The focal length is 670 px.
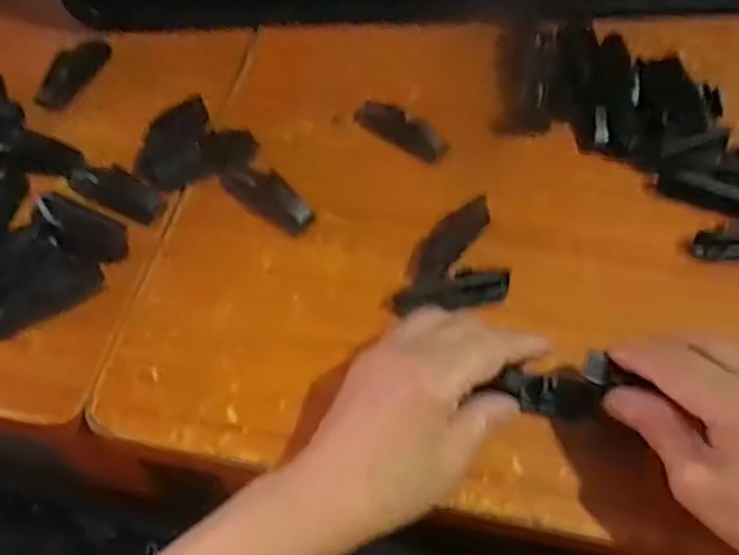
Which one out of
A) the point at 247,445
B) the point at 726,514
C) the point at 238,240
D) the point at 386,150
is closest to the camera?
the point at 726,514

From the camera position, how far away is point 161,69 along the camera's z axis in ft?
1.773

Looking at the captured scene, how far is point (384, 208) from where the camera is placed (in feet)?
1.487

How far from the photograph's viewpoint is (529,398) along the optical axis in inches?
14.52

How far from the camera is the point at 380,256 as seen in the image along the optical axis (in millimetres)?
432

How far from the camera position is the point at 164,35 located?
0.561m

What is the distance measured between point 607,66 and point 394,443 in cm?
34.3

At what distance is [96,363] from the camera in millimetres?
394

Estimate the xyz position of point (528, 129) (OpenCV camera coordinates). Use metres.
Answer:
(0.117, -0.110, 0.499)

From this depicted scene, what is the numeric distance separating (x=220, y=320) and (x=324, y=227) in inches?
3.65

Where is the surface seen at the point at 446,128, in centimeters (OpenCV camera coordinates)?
(5.7, -11.1, 50.2)

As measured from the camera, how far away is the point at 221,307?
16.20 inches

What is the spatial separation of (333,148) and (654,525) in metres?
0.312

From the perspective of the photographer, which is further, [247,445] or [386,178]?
[386,178]

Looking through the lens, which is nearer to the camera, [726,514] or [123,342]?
[726,514]

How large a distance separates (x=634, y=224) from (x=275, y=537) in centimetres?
30.7

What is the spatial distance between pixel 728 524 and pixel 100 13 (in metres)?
0.549

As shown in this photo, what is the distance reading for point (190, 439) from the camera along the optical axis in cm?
36.4

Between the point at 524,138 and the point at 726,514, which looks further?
the point at 524,138

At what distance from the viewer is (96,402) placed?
0.377 meters

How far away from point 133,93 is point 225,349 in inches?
9.71

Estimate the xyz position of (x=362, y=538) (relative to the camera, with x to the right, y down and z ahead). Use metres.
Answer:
(-0.003, 0.118, 0.305)

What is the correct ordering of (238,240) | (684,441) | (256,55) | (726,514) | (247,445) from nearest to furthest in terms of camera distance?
(726,514)
(684,441)
(247,445)
(238,240)
(256,55)
